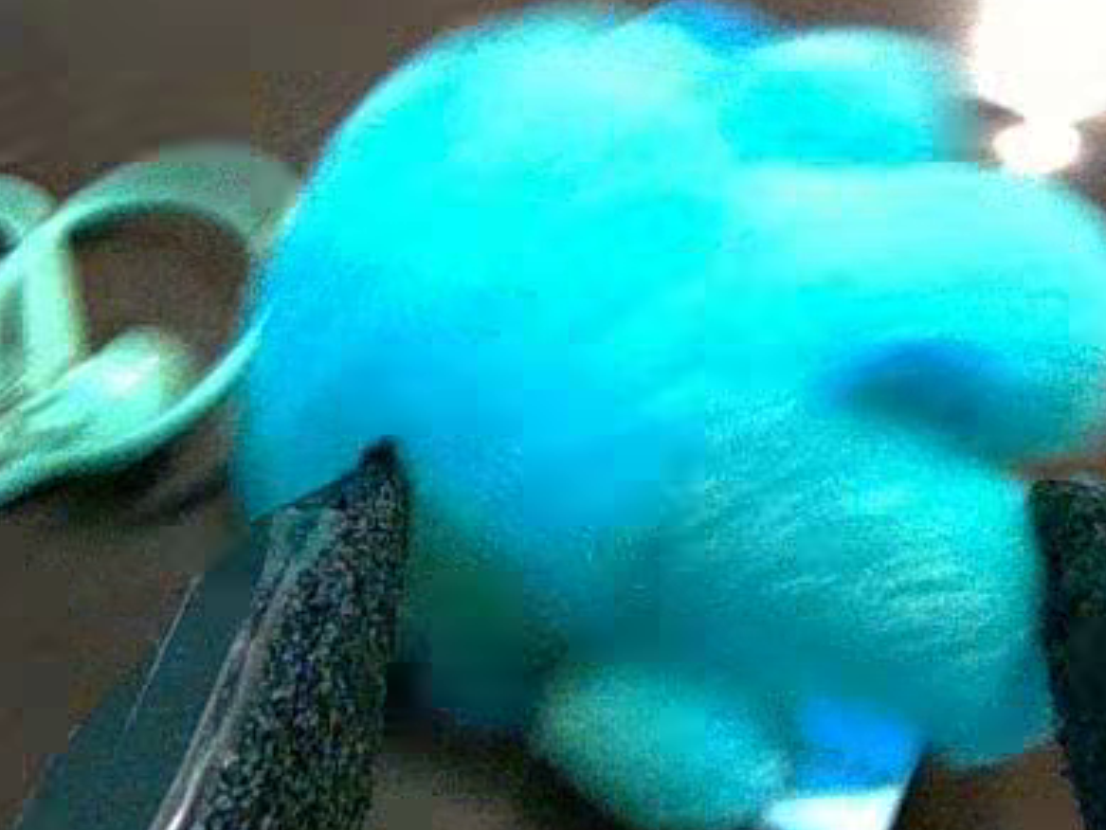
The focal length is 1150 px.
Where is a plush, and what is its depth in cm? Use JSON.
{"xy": [700, 476], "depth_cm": 9.5}
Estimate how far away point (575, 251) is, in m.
0.100
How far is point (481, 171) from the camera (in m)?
0.103
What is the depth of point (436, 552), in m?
0.106
